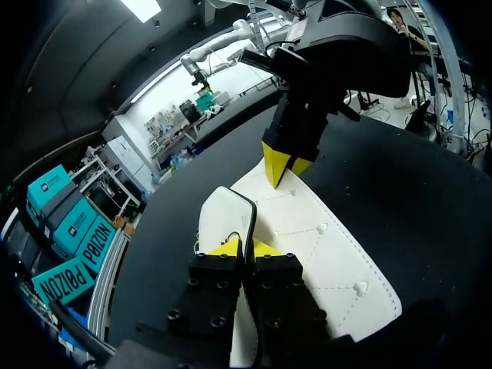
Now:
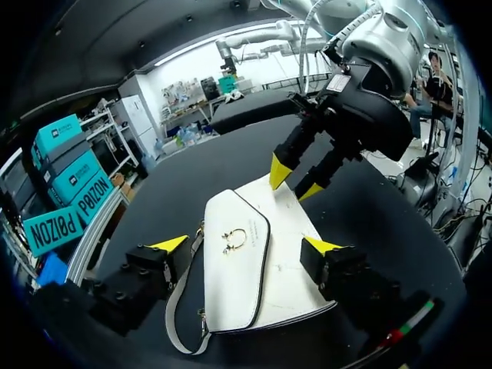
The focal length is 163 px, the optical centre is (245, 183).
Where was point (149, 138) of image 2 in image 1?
[144, 175]
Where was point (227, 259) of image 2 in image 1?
hidden
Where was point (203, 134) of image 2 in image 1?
[195, 157]
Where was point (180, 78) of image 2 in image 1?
[159, 109]
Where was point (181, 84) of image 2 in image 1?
[161, 114]
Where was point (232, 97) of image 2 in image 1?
[212, 112]
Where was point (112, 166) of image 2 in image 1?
[115, 211]
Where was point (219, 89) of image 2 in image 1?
[199, 110]
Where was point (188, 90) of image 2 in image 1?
[170, 118]
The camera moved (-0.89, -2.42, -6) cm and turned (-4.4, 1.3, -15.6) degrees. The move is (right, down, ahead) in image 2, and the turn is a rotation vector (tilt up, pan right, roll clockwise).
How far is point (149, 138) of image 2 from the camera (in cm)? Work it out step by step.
In image 1: (144, 175)
Lens distortion: too large to triangulate
Depth ≈ 376.5 cm
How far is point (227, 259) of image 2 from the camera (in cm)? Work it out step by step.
In image 1: hidden, so can't triangulate
Depth ≈ 16.6 cm
